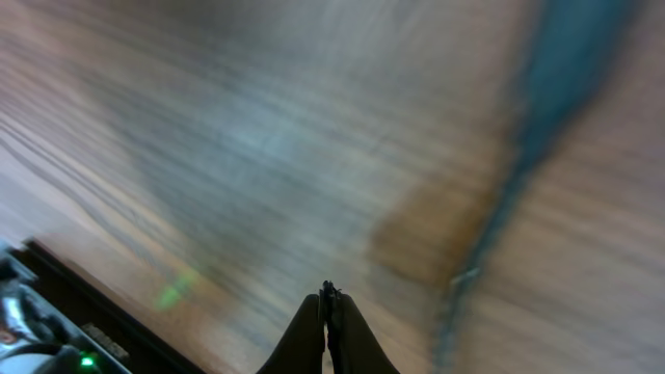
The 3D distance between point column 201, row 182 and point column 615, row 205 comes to 12.4 cm.
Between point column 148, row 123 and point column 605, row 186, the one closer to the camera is point column 605, row 186.
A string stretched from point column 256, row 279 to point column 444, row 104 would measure 10.7 cm.
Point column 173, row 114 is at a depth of 12.0 cm.
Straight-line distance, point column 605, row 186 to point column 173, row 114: 12.6 cm.
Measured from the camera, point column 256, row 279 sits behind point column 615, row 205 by 7.8 cm.
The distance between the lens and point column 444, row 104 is 7.3 cm.
